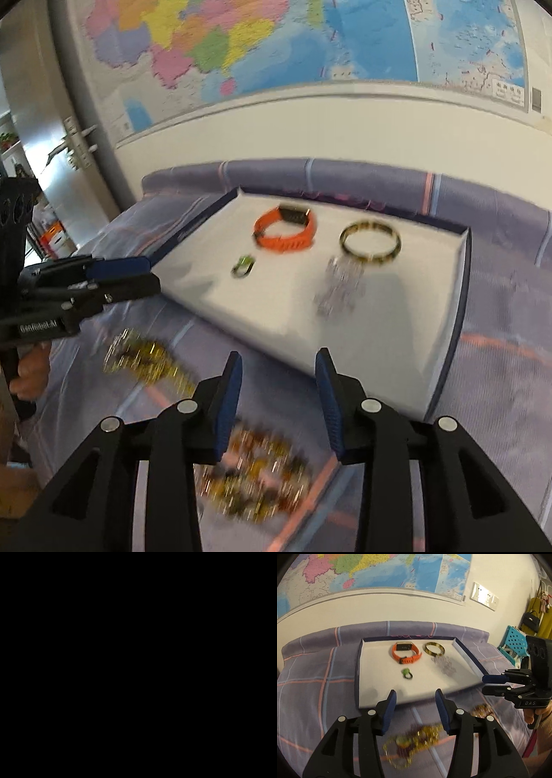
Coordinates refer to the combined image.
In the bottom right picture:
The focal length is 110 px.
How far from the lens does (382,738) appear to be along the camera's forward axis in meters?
0.123

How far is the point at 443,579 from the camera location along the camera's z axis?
26.4 cm

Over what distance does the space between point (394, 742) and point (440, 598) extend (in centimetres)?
41.8

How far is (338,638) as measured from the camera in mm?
258

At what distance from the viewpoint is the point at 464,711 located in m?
0.074

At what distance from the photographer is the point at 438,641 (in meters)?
0.326

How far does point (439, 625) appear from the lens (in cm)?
37.6

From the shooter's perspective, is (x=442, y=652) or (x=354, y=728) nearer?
(x=354, y=728)

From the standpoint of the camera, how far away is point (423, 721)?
15.5 cm

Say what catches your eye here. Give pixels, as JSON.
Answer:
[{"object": "tortoiseshell bangle", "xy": [433, 651]}, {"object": "clear bead bracelet", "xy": [442, 664]}, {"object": "green ring", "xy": [407, 673]}, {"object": "shallow white tray", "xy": [361, 674]}, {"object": "orange watch", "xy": [406, 655]}, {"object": "purple plaid bedspread", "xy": [311, 685]}]

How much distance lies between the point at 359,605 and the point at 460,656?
1.148ft

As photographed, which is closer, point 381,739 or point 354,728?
point 354,728

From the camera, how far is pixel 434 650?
30.2cm

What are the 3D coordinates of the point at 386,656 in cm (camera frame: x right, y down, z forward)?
(-6.8, -2.0, 24.6)

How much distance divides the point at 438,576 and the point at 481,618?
1.092ft

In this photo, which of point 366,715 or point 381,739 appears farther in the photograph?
point 381,739

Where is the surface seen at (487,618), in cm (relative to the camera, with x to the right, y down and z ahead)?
(40.5, -26.4, 45.4)

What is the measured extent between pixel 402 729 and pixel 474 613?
532 millimetres
